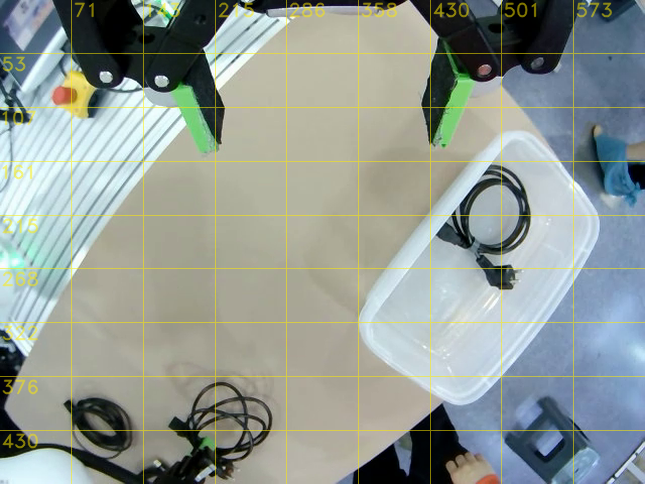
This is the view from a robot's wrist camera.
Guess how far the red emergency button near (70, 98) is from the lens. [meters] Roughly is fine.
0.5 meters
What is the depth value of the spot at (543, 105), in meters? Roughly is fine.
1.4 meters
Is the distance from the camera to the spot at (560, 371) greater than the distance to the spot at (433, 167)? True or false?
true
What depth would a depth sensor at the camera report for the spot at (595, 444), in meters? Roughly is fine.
1.7 meters
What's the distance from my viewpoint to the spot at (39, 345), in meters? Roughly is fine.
0.5 meters
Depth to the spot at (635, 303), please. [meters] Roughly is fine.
1.5 meters
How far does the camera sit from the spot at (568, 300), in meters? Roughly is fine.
1.5 meters
